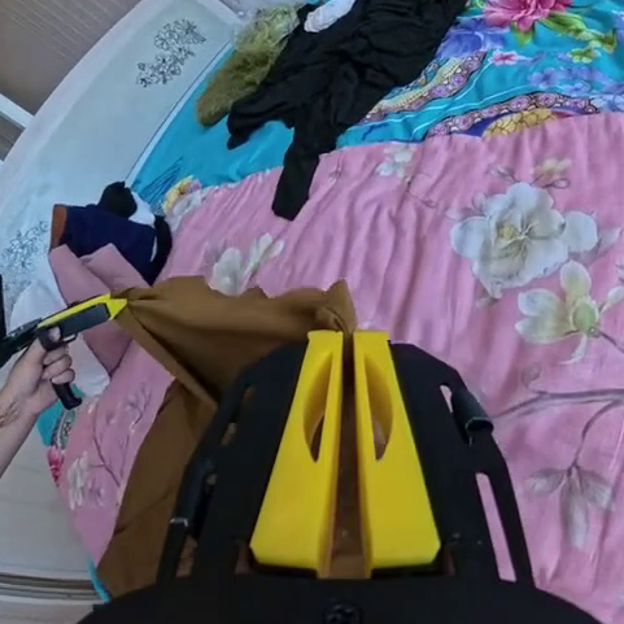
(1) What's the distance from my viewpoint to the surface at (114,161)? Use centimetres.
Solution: about 114.5 centimetres
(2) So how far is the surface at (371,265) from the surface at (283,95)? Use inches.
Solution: about 19.9 inches
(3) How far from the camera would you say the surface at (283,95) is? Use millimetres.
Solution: about 661 millimetres
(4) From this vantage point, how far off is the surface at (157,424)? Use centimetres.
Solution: about 47.7 centimetres
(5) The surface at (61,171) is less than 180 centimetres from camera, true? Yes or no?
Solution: yes
